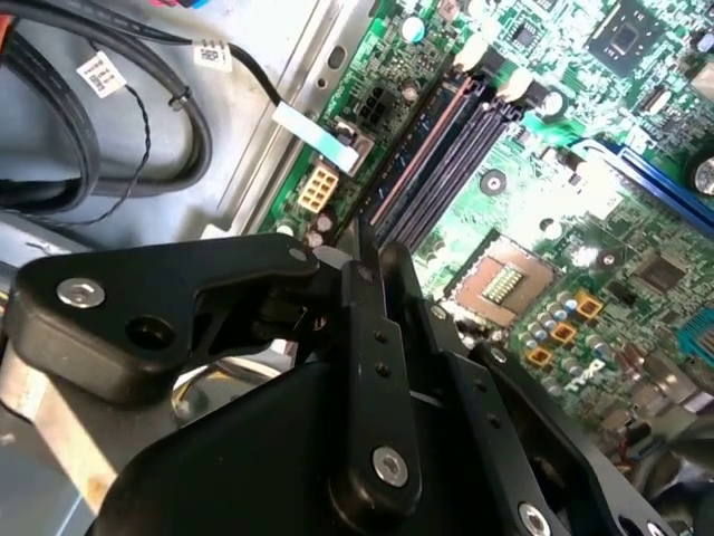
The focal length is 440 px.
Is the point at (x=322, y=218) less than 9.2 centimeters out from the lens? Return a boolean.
false
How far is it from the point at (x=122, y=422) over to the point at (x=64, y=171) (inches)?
7.1 inches
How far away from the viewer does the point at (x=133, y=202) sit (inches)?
8.3 inches
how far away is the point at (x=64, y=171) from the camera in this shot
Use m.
0.200 meters
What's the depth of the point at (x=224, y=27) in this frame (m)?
0.176 meters
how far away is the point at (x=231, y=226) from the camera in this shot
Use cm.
21.7 centimeters
